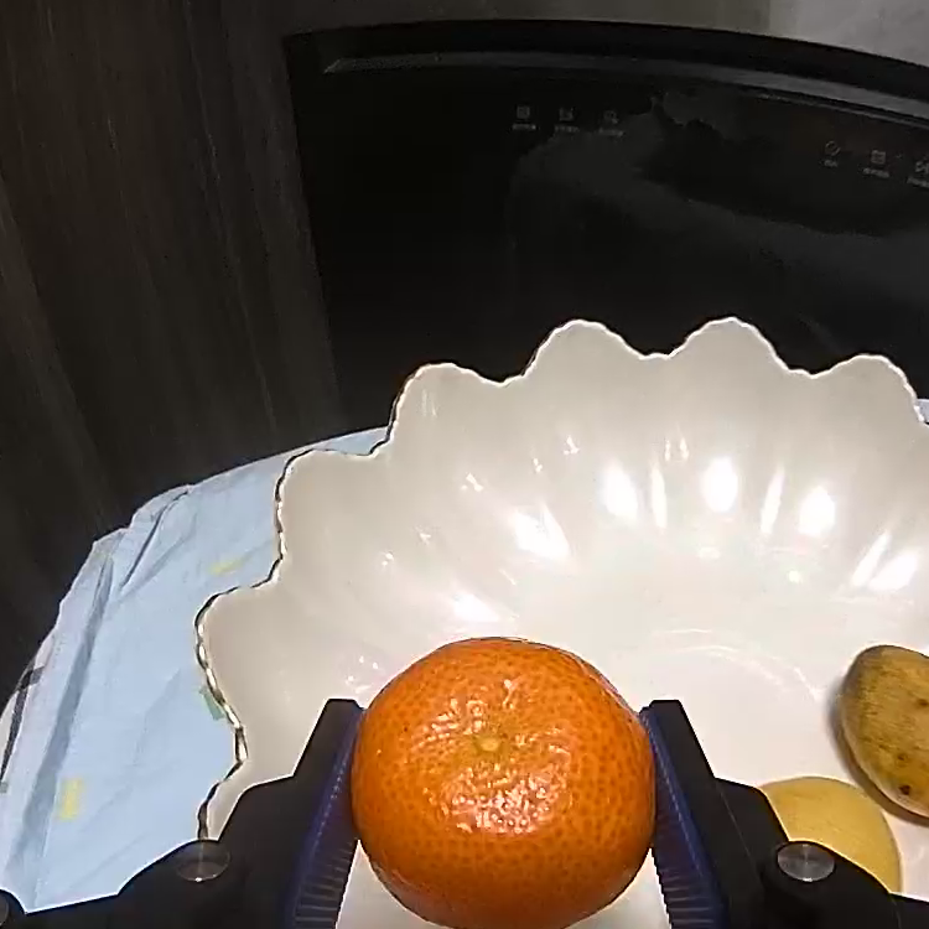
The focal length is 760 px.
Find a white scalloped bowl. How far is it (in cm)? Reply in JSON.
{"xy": [706, 518], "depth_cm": 28.4}
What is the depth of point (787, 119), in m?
0.368
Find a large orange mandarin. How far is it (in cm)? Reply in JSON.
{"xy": [499, 764], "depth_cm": 9.3}
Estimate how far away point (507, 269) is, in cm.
50.5
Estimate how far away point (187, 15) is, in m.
0.391
